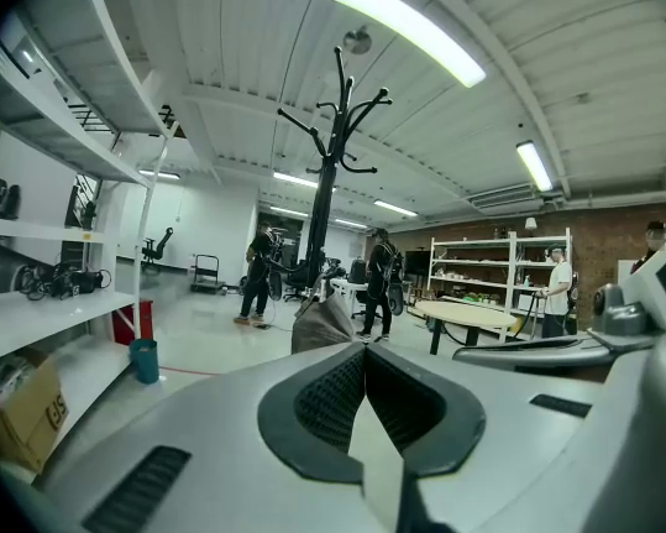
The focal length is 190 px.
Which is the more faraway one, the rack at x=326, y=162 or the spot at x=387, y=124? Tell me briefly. Looks like the spot at x=387, y=124.
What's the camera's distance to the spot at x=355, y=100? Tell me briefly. 1.63 m from the camera.
